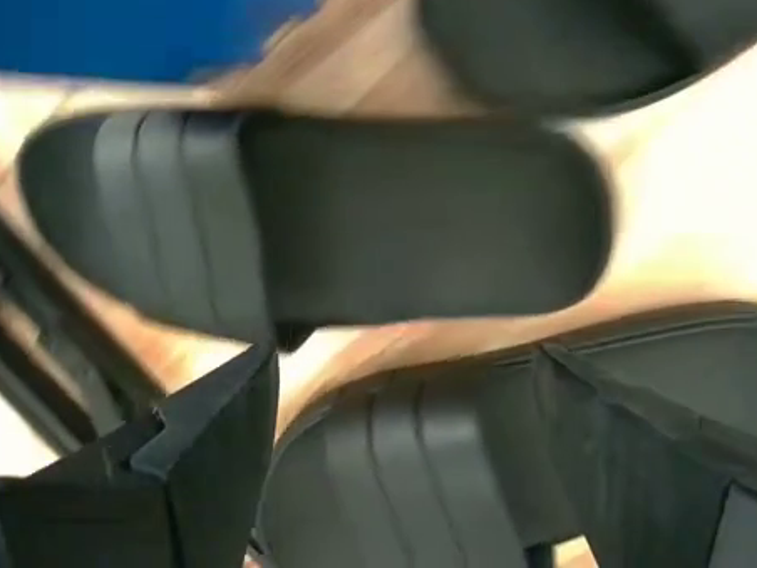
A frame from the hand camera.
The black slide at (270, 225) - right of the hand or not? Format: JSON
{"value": false}

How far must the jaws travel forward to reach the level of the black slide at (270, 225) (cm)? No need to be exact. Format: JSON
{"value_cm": 13}

